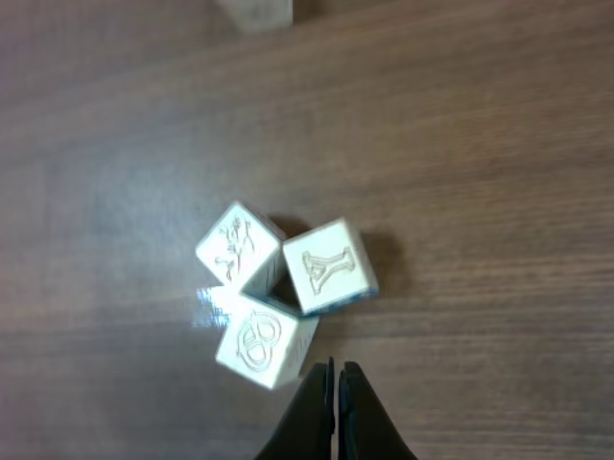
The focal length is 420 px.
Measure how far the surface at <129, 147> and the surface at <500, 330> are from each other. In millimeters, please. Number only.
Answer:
221
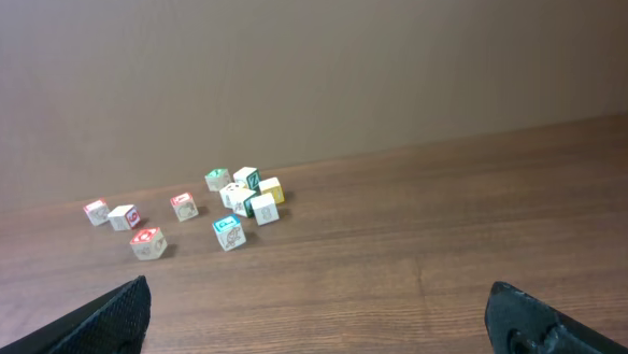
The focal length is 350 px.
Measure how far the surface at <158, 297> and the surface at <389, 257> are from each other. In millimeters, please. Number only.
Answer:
251
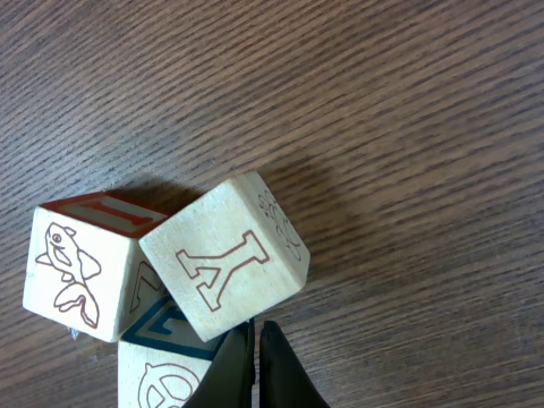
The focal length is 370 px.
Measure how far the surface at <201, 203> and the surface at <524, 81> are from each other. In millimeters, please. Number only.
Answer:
87
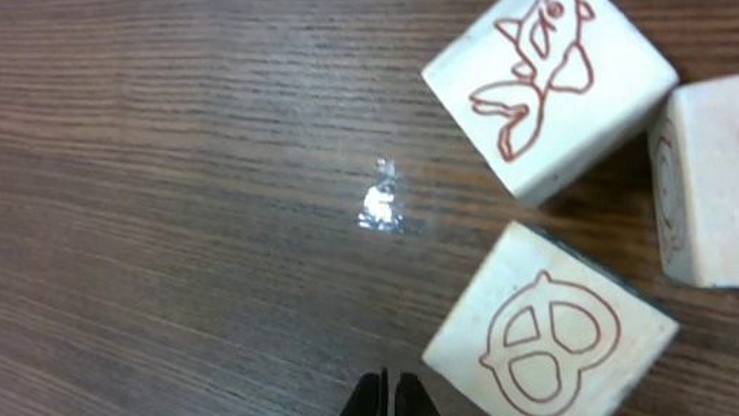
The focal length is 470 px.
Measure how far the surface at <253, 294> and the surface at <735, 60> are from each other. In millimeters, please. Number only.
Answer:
128
